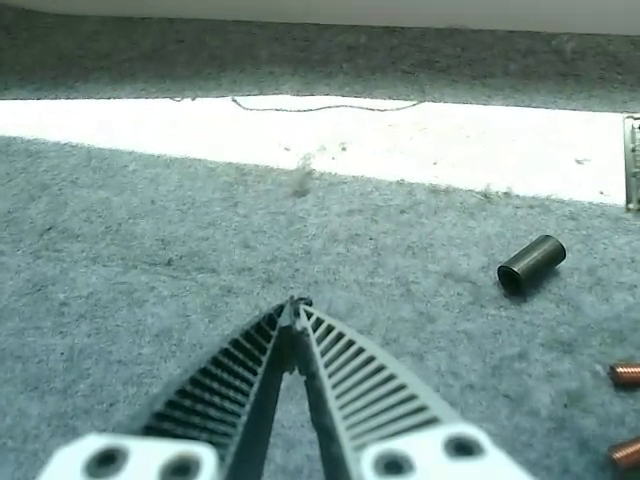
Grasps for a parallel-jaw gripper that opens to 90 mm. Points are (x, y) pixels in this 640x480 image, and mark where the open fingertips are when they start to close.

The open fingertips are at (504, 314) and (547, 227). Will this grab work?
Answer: Yes

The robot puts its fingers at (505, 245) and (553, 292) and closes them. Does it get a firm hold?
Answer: Yes

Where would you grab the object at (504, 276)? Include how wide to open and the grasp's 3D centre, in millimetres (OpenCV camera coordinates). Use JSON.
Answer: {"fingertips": [[500, 245], [559, 293]], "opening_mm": 39, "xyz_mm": [114, 16, 248]}

